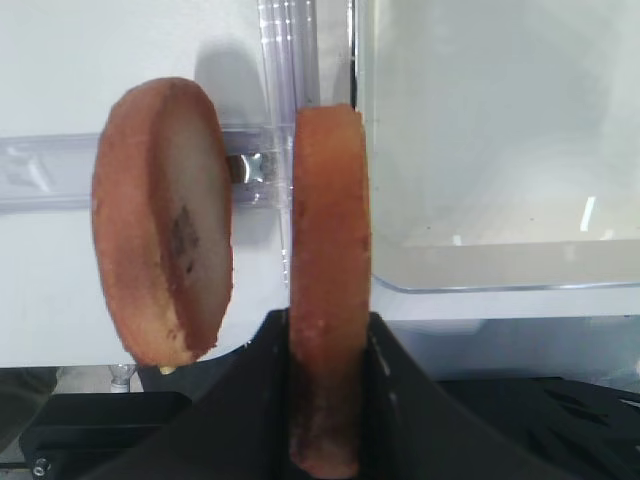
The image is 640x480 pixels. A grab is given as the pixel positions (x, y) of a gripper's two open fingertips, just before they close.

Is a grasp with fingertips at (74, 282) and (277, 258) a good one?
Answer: Yes

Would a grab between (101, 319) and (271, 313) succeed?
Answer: Yes

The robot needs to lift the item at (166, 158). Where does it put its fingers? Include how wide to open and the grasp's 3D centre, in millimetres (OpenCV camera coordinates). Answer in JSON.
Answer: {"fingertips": [[52, 209], [271, 236]], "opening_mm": 67, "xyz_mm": [-49, 2, 152]}

